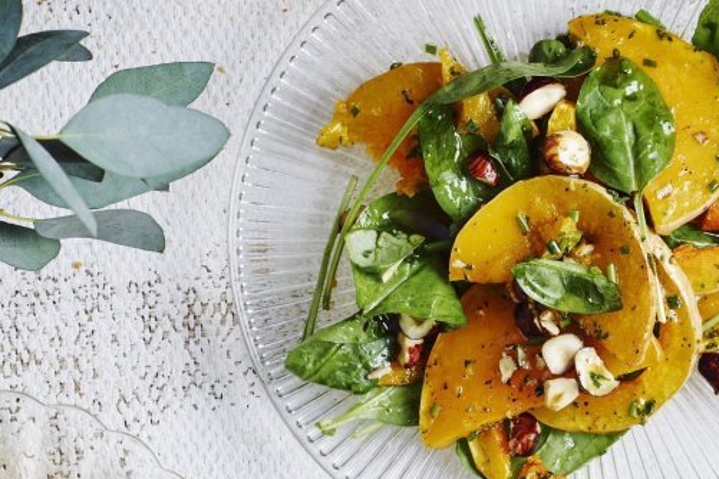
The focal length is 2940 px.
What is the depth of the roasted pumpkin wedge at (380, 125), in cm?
100.3
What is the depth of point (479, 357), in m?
0.988
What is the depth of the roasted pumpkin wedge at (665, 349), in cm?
97.9
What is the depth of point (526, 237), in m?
0.970
